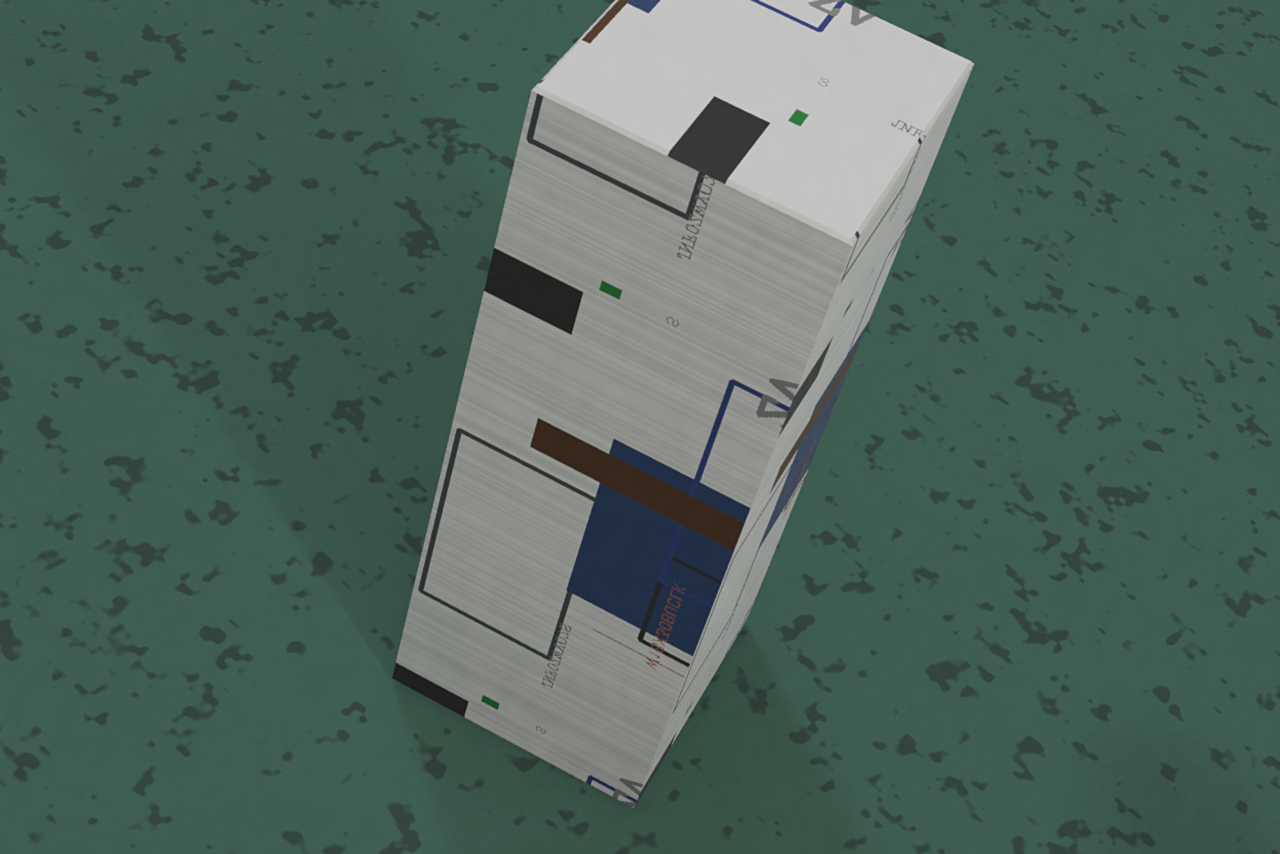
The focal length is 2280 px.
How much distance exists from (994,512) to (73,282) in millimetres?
267

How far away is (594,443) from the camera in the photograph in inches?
18.99

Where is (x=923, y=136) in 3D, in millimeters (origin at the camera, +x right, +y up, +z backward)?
(56, 57, -449)

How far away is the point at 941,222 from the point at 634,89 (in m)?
0.314

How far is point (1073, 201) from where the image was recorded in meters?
0.759

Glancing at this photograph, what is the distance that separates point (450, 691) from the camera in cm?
55.7

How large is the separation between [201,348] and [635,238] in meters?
0.219

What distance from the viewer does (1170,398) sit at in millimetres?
702

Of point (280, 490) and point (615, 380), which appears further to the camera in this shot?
point (280, 490)

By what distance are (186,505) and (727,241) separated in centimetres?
21.1

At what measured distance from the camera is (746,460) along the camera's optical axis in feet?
1.529

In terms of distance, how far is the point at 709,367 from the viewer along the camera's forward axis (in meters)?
0.455

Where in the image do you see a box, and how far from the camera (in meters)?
(661, 360), 0.460 meters

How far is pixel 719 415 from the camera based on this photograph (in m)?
0.462

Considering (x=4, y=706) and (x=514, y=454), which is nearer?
(x=514, y=454)

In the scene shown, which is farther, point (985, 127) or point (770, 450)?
point (985, 127)

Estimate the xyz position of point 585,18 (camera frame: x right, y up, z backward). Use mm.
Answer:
(-18, 138, -769)

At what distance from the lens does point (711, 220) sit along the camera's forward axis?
432 mm
